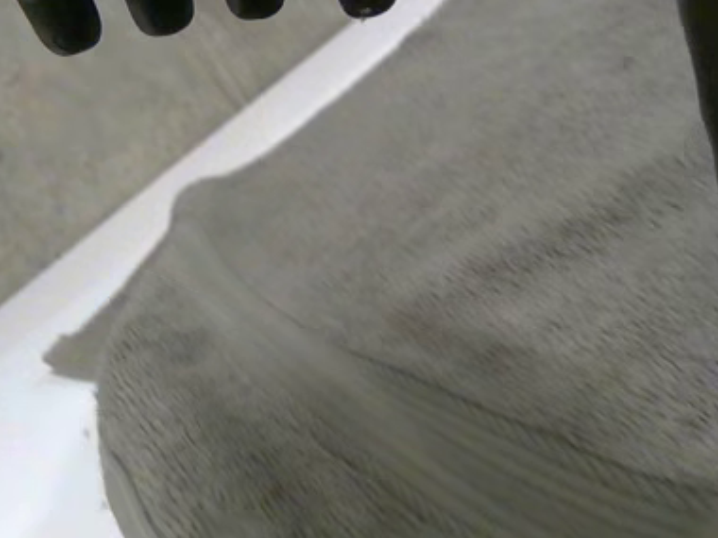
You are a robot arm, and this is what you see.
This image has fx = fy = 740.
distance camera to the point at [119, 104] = 68 cm
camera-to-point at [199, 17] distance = 71 cm
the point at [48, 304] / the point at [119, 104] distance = 21 cm
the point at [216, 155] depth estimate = 66 cm
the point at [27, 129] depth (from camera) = 65 cm
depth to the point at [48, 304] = 58 cm
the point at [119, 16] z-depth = 67 cm
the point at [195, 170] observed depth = 66 cm
